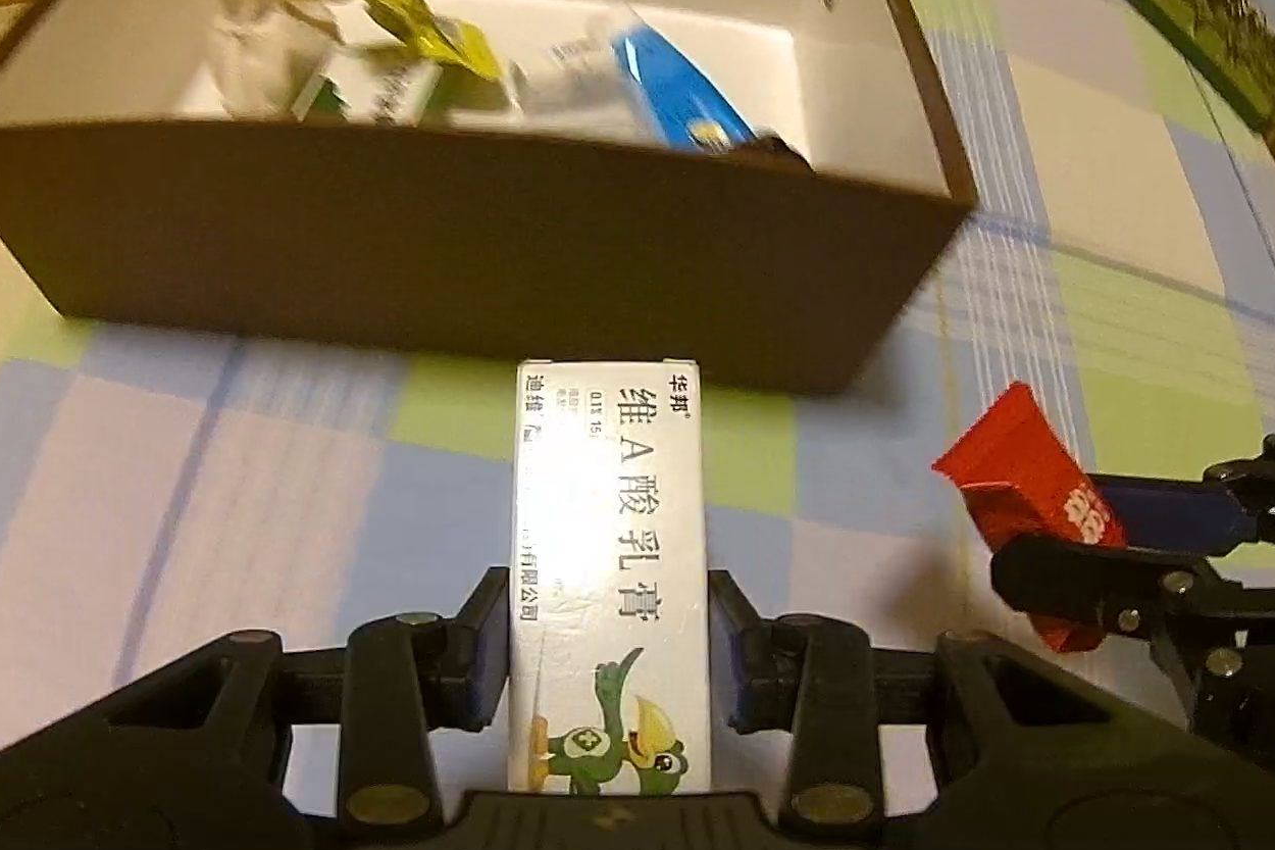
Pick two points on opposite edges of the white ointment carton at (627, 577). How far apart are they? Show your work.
Real size ~ 3.7 cm
Edge pixels: (511, 577), (707, 577)
Apparent size = 707 - 511 = 196 px
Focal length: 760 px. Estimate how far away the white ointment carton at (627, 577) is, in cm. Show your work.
Depth = focal length * real size / apparent size = 760 * 3.7 / 196 = 14.3 cm
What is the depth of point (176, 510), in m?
0.242
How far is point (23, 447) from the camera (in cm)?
24.3
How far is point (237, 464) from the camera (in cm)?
25.4
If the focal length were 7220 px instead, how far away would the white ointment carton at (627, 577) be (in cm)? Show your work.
Depth = focal length * real size / apparent size = 7220 * 3.7 / 196 = 136.3 cm
